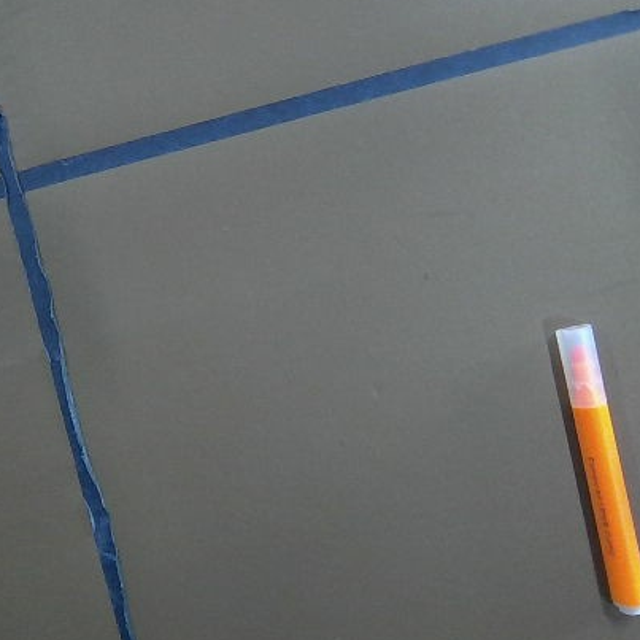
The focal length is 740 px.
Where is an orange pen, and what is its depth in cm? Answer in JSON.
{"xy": [616, 534], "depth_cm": 33.2}
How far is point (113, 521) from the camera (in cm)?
34.8
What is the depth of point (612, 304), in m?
0.34
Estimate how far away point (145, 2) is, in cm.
33.9
